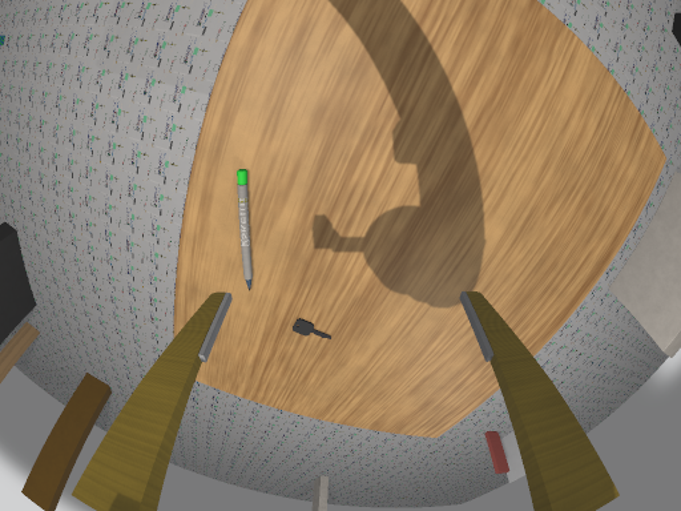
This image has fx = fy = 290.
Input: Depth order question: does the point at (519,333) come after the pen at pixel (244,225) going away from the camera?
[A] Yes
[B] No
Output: A
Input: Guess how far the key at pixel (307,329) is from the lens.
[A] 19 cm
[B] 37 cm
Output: B
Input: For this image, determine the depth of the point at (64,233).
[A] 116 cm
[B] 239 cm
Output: A
